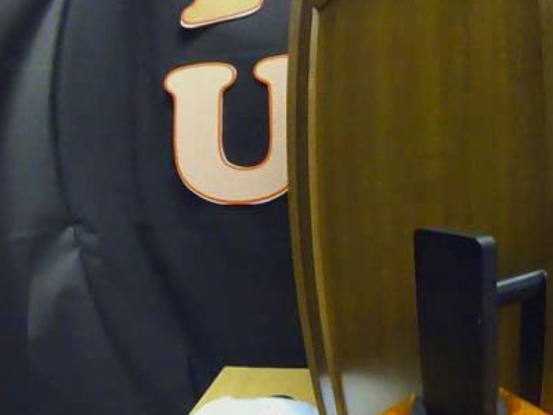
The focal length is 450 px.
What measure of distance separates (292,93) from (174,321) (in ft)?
2.645

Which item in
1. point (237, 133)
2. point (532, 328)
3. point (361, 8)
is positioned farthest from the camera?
point (237, 133)

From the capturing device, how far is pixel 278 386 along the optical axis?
0.779m

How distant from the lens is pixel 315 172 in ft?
1.131

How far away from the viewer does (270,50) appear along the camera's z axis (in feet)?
2.733

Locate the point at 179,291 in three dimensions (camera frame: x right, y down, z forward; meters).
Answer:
(-0.230, 0.206, 0.973)

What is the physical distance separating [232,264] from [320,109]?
2.123 feet

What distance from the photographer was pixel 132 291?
0.939m

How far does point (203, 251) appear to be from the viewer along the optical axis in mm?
936

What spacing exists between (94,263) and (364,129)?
0.795 metres

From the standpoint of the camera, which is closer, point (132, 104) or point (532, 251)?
point (532, 251)

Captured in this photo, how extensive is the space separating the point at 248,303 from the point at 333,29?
0.748 meters

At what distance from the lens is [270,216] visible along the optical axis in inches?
34.82

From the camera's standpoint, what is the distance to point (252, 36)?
838mm

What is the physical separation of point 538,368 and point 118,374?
0.947 m

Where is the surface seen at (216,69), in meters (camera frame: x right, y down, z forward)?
(-0.137, -0.303, 0.853)

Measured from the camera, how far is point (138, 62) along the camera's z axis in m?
0.915

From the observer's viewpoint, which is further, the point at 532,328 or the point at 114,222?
the point at 114,222

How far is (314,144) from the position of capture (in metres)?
0.343

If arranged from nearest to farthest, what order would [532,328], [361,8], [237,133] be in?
[532,328] < [361,8] < [237,133]

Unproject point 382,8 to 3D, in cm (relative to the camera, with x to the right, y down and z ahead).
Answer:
(5.3, -13.1, 22.9)

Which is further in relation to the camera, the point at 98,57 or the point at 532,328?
the point at 98,57

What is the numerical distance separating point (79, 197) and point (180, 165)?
0.237 meters
